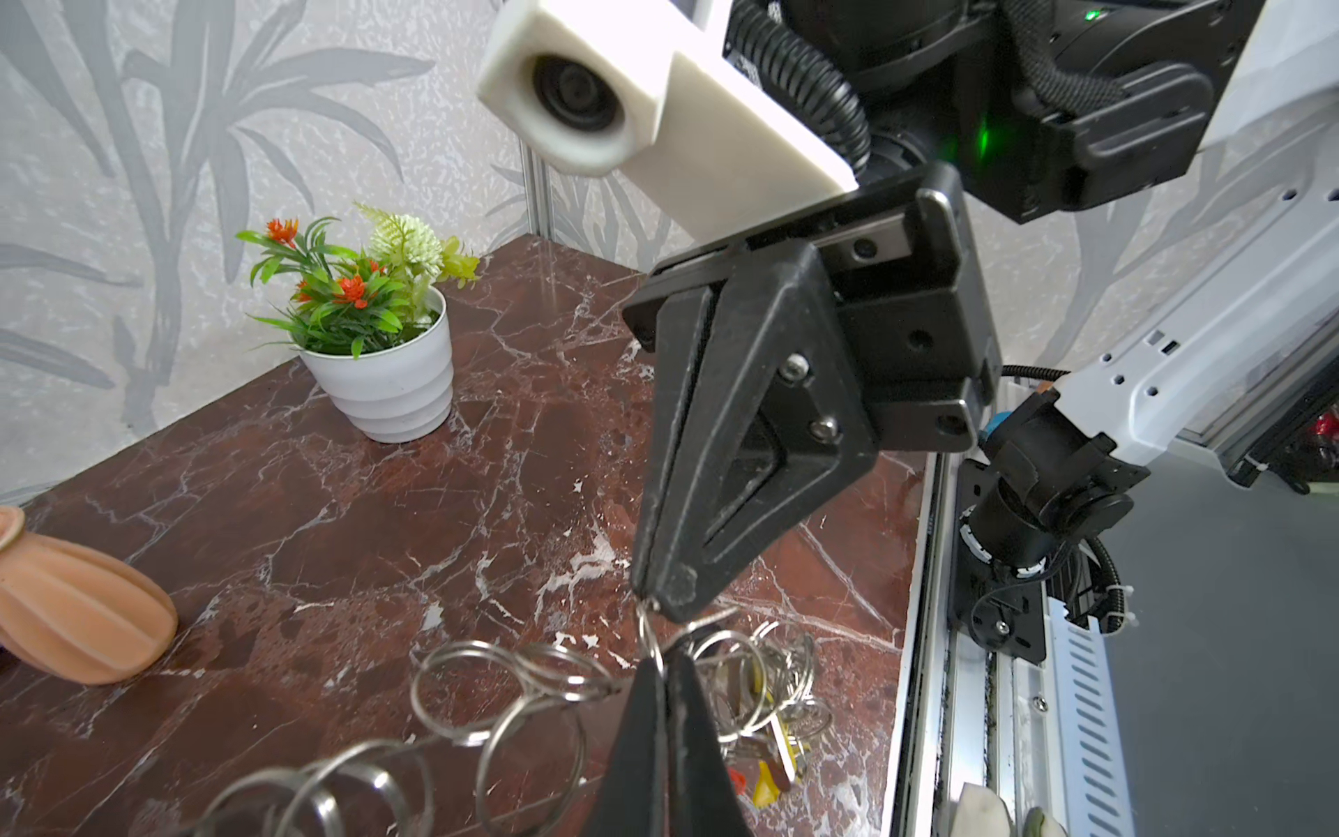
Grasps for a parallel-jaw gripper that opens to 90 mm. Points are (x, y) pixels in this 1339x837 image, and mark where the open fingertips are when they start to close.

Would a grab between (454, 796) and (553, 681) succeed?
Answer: Yes

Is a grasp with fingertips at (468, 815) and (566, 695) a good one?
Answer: No

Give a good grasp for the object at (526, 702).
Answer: [[485, 716], [521, 746]]

